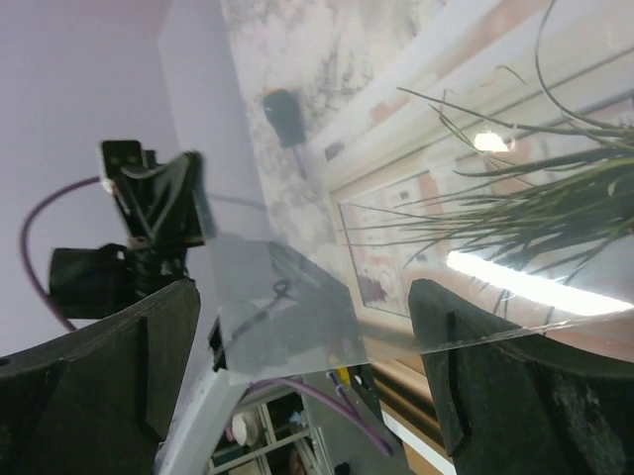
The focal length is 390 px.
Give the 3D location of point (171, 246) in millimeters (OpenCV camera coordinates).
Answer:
(-132, 6, 346)

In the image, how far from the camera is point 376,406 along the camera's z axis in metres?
0.430

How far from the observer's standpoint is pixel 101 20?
0.618 m

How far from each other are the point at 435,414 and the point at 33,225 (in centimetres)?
68.0

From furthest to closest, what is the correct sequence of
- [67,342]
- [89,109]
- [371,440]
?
[89,109], [371,440], [67,342]

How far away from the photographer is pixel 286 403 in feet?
8.237

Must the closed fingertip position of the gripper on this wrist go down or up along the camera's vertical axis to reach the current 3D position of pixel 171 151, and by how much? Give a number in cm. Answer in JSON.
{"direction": "up", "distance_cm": 17.6}

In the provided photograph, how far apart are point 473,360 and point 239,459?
2778 mm

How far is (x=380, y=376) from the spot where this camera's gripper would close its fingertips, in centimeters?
26.9

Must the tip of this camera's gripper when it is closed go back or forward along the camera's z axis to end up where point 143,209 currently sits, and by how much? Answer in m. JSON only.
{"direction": "forward", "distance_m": 0.198}

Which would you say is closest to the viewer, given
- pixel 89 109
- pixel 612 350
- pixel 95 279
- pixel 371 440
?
pixel 612 350

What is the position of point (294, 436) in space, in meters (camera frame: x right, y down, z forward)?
(-0.163, 1.289, 2.523)

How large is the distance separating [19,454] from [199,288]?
0.716 m

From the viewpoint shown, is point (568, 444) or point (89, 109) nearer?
point (568, 444)

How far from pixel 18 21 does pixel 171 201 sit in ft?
1.712

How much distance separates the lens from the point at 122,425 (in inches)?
3.63

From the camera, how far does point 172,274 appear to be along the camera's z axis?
0.398 meters

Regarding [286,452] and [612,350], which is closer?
[612,350]

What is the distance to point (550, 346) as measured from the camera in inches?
3.24

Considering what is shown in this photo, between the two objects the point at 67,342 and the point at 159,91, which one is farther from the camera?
the point at 159,91

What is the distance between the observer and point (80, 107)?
2.071 feet

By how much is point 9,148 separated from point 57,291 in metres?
0.390

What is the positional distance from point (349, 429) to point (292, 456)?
98.19 inches

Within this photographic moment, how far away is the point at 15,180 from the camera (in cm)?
62.0

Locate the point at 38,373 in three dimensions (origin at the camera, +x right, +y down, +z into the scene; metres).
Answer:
(-0.049, 0.023, 0.067)

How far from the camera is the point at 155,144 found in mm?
679

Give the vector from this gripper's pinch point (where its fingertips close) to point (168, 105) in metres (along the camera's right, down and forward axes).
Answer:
(-0.257, -0.254, 0.526)
